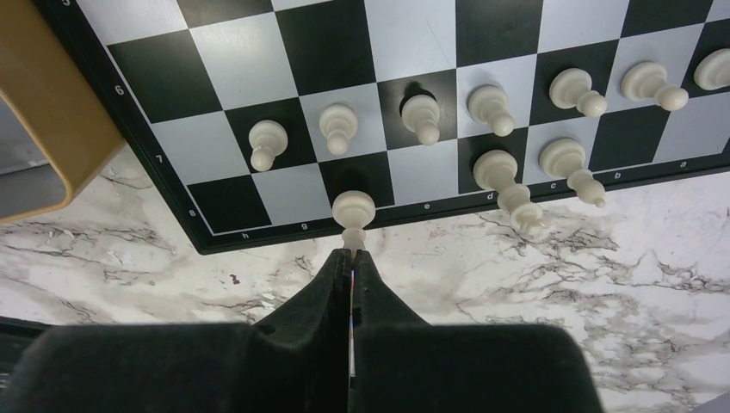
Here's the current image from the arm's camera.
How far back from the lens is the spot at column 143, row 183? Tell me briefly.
19.0 cm from the camera.

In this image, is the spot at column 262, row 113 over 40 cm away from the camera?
no

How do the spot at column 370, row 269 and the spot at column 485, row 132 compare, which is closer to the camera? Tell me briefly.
The spot at column 370, row 269 is the nearer one.

